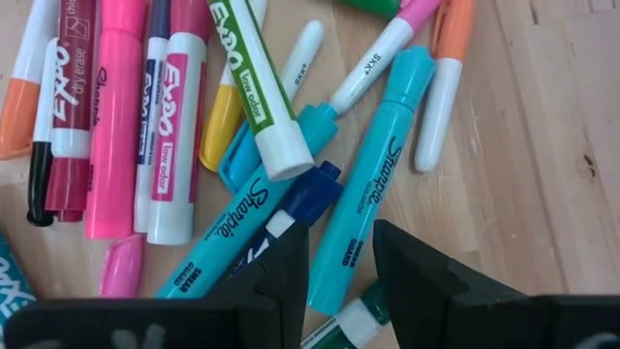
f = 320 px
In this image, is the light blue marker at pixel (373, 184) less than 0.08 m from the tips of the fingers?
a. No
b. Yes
b
